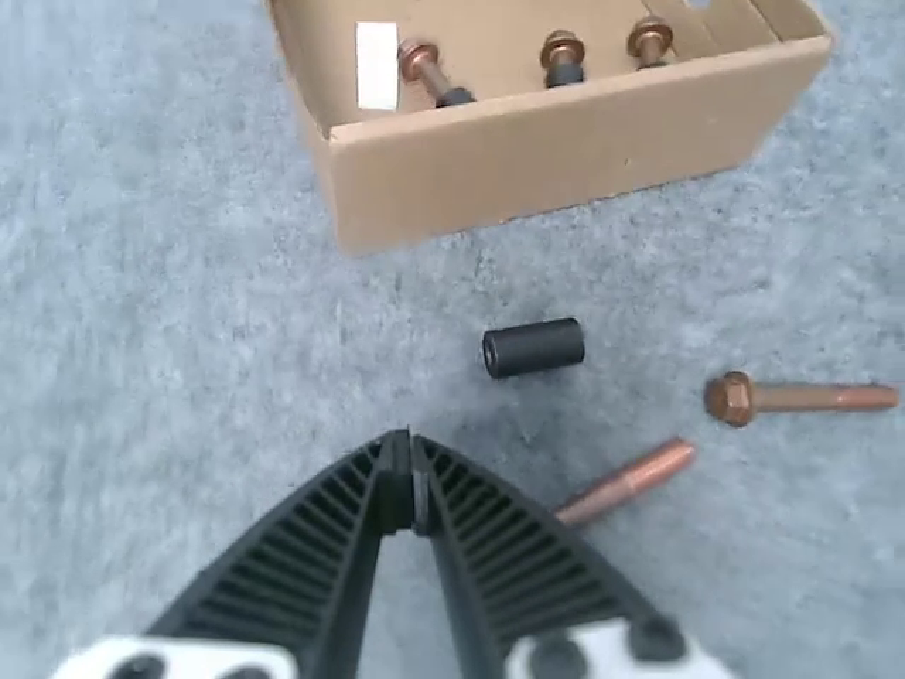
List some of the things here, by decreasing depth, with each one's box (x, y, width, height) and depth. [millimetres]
1. copper bolt: [626, 14, 47, 55]; 298 mm
2. copper bolt: [540, 30, 45, 41]; 286 mm
3. copper bolt: [397, 38, 77, 70]; 279 mm
4. black cylinder: [482, 318, 103, 61]; 229 mm
5. copper bolt: [706, 371, 193, 56]; 228 mm
6. copper bolt: [554, 439, 140, 89]; 224 mm
7. cardboard box: [267, 0, 566, 253]; 218 mm

